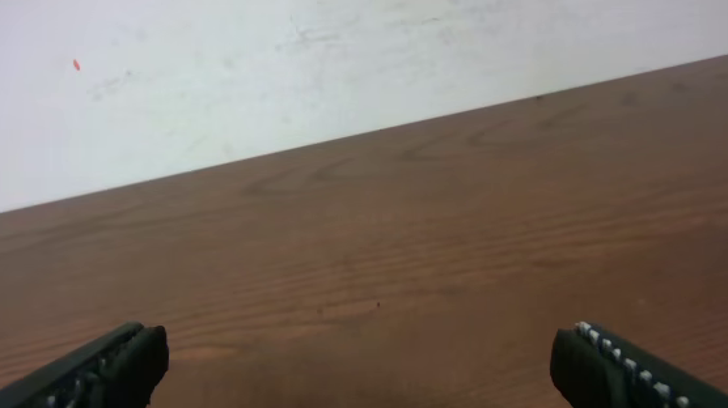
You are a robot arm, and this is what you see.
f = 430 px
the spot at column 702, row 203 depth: 38.4 cm
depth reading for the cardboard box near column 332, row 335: no cardboard box in view
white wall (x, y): column 331, row 41
